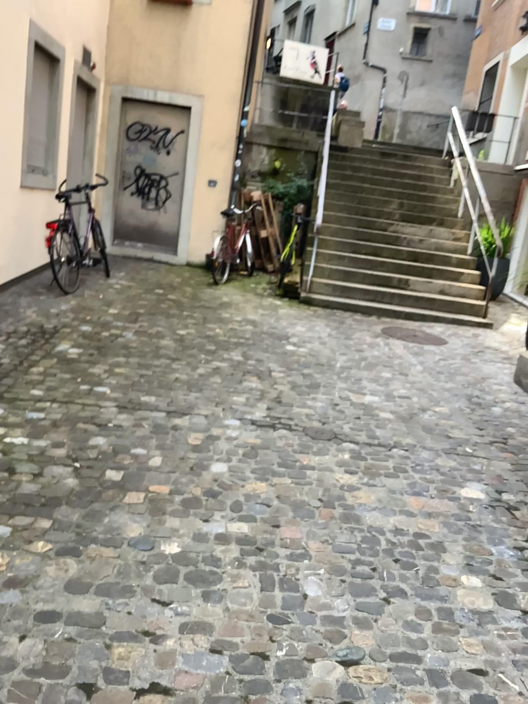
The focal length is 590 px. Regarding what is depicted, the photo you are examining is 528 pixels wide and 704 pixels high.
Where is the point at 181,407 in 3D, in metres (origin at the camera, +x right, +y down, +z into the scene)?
(-0.50, 0.39, 3.64)

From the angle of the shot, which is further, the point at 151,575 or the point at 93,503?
the point at 93,503

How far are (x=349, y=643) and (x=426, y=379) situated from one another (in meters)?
3.01

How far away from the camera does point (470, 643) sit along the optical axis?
2068mm

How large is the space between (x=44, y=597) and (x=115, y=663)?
15.5 inches

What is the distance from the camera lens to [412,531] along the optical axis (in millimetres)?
2662

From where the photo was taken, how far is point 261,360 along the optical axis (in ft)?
15.3

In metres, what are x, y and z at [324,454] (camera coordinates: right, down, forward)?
(0.34, 0.61, 3.29)

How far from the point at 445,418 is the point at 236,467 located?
66.1 inches

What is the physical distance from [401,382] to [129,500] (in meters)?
2.61

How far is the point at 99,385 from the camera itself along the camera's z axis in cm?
380

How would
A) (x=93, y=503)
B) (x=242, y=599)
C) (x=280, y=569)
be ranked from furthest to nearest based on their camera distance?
(x=93, y=503) → (x=280, y=569) → (x=242, y=599)

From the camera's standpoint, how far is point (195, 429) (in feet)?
11.1

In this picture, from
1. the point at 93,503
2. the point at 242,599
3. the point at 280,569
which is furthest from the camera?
the point at 93,503

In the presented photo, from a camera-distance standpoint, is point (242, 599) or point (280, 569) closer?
point (242, 599)

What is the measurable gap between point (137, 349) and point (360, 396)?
5.63 feet

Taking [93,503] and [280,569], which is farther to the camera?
[93,503]

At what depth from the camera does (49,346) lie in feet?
14.3

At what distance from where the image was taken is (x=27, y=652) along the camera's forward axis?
1829mm

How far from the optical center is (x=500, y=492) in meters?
3.08

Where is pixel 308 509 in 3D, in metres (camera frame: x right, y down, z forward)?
(0.21, 0.77, 2.75)

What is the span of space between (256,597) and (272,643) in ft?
0.71

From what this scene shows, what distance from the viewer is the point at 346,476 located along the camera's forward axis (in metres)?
3.08
